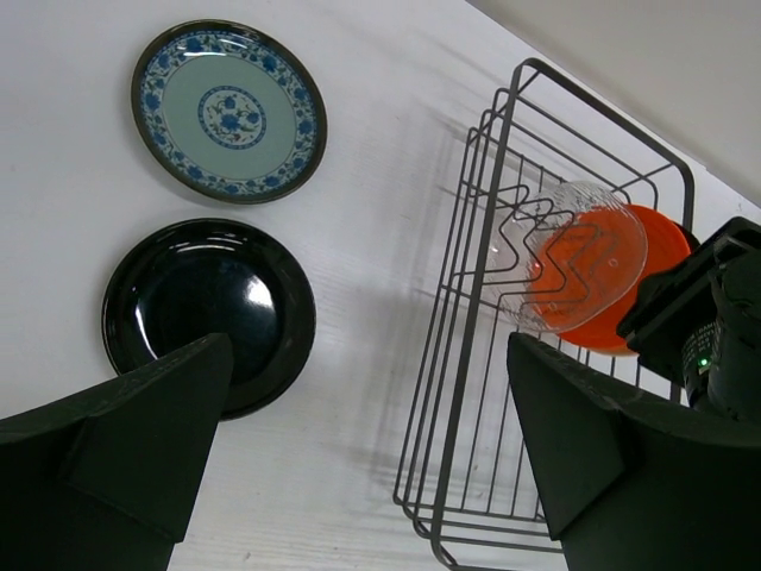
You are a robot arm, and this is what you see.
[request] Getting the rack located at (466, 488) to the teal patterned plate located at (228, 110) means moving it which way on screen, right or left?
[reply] left
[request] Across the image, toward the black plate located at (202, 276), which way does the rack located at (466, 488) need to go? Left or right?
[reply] left
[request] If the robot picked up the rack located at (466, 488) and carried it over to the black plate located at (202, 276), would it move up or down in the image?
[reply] up
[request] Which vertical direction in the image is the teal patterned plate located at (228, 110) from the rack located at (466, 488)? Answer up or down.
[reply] up
